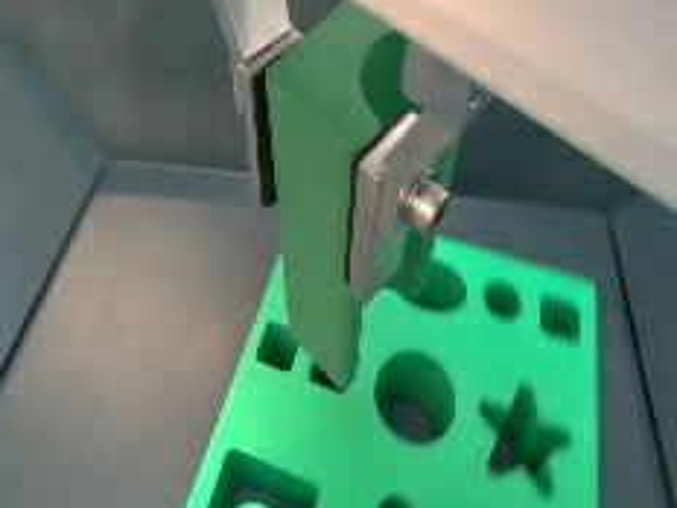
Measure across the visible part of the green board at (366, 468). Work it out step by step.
Physical span ≈ 24.0 cm
Endpoints: (202, 468), (596, 468)
Apparent span = 596 - 202 = 394 px
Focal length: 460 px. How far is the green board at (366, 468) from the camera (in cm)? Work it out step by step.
Distance from the camera = focal length * physical span / apparent span = 460 * 24.0 / 394 = 28.0 cm
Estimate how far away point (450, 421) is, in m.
0.302
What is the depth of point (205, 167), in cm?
48.1
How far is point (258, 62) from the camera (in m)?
0.126
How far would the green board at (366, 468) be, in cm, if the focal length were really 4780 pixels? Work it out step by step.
Distance from the camera = focal length * physical span / apparent span = 4780 * 24.0 / 394 = 291.2 cm
